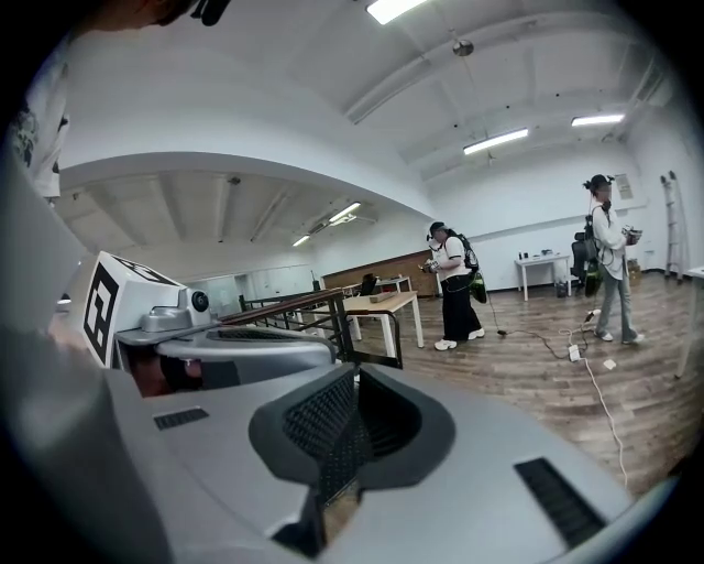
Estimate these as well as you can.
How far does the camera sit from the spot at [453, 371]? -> 136.7 cm
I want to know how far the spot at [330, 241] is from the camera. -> 674.3 cm
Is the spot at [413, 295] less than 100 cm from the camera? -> no
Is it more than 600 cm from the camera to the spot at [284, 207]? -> no
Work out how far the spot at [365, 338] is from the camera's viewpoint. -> 278.9 cm
